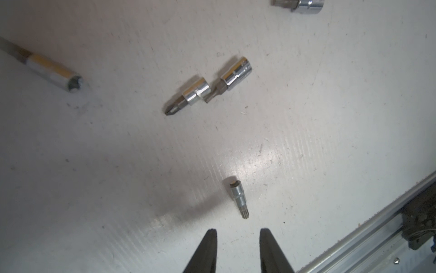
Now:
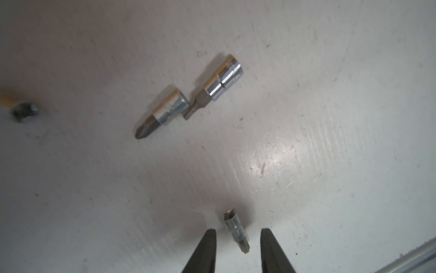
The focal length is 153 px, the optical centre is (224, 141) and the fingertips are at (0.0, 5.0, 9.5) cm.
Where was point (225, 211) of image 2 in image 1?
[231, 182]
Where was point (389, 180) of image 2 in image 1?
[349, 163]
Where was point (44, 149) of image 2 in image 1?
[82, 118]
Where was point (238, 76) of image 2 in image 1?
[248, 73]
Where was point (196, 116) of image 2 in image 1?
[213, 101]
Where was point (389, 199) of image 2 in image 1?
[349, 178]
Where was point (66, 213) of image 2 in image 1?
[92, 180]
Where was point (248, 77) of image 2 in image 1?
[253, 76]
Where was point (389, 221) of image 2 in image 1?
[349, 196]
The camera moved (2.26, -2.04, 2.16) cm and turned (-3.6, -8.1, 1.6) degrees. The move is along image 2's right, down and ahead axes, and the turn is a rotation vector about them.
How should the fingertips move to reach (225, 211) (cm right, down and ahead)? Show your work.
In image 1: (231, 182)
Lens distortion: small
With the camera's turn undone = (231, 182) rotated by (3.6, 8.1, -1.6) degrees = (254, 172)
Parallax in y = 172 - 211 = -39 px
Pixels from centre = 172 - 141 = 31 px
Depth = (focal length * move down - pixels from centre * move ahead) / parallax = (153 * (-2.04) - 31 * 2.16) / (-39) = (-312.12 - 66.96) / (-39) = -379.08 / (-39) = 9.7 cm
Right of the camera: about 0.0 cm
Down from the camera: about 4.1 cm
Offset = (right, down, depth) - fingertips = (0.0, 4.1, 9.7) - (0.0, 5.0, 9.5) = (0.0, -0.9, 0.2) cm
Is that point where the fingertips would close? maybe
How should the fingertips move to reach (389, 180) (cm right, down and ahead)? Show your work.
In image 1: (349, 163)
Lens distortion: small
With the camera's turn undone = (349, 163) rotated by (3.6, 8.1, -1.6) degrees = (390, 151)
Parallax in y = 151 - 180 = -29 px
Pixels from centre = 151 - 141 = 10 px
Depth = (focal length * move down - pixels from centre * move ahead) / parallax = (153 * (-2.04) - 10 * 2.16) / (-29) = (-312.12 - 21.6) / (-29) = -333.72 / (-29) = 11.5 cm
Right of the camera: about 12.4 cm
Down from the camera: about 2.7 cm
Offset = (right, down, depth) - fingertips = (12.4, 2.7, 11.5) - (0.0, 5.0, 9.5) = (12.4, -2.3, 2.0) cm
Is that point where the fingertips would close? no
